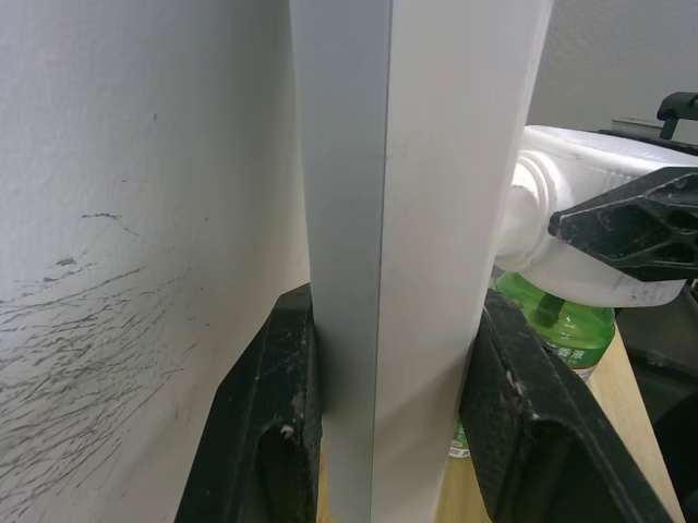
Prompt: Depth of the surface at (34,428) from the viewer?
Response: 8.1 cm

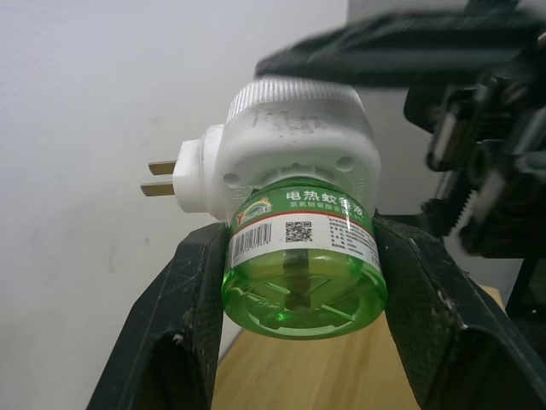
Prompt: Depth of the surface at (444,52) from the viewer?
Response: 8.3 cm

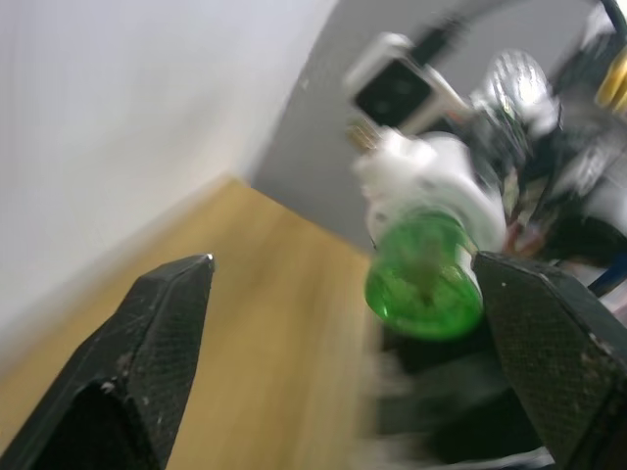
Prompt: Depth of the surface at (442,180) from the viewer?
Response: 15.6 cm

